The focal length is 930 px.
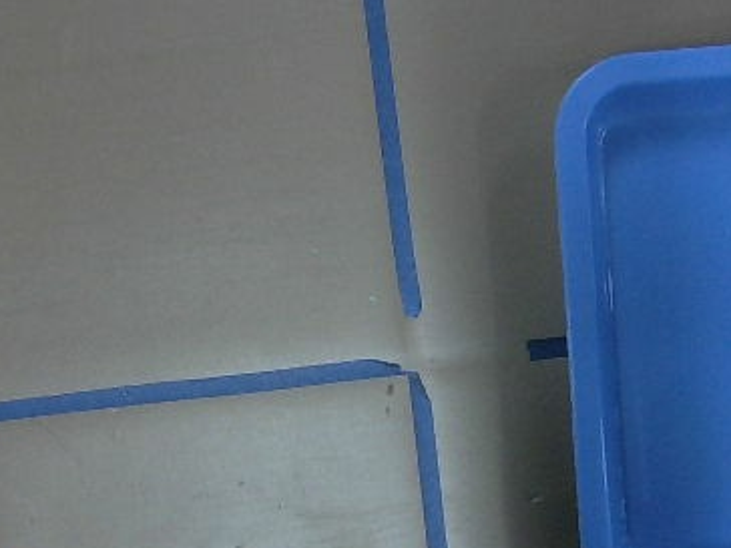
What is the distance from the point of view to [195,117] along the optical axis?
485 millimetres

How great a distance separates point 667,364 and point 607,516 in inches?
3.24

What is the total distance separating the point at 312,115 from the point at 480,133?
3.39 inches

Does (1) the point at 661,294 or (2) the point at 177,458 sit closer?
(1) the point at 661,294

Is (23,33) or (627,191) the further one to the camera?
(23,33)

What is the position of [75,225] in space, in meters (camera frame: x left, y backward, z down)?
(0.149, -0.494, -0.025)

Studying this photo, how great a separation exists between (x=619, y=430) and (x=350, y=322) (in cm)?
14.5

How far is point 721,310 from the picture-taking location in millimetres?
445

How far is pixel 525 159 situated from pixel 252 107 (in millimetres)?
141

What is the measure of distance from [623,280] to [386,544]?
7.07 inches

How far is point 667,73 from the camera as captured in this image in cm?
42.0

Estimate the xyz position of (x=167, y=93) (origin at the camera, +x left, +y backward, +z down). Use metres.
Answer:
(0.101, -0.487, -0.092)

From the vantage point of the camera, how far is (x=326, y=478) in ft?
1.56

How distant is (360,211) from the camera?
1.550 feet

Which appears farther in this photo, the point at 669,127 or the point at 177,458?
the point at 177,458

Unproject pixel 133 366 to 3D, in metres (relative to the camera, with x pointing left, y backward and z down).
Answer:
(0.119, -0.490, 0.048)

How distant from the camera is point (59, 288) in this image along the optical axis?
496mm

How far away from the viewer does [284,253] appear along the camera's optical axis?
0.48 m

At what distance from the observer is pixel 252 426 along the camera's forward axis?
48.1cm

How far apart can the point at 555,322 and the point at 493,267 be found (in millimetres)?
41

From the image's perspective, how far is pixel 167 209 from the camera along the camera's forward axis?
0.49 m
